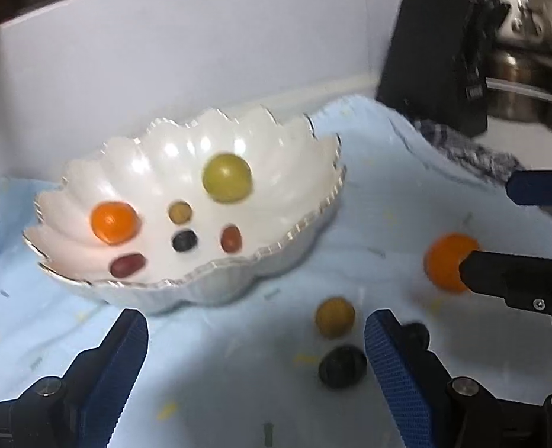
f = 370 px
Where along the depth axis is the black fruit seen at <342, 365>, counting from the camera? Round it. Somewhere near 19 cm.
Find the real distance, not the image one, between point <356, 150> and the black fruit seen at <342, 365>. Round it. Looks like 30 cm.
From the camera's point of view, is point <5, 212> more than 50 cm away? no
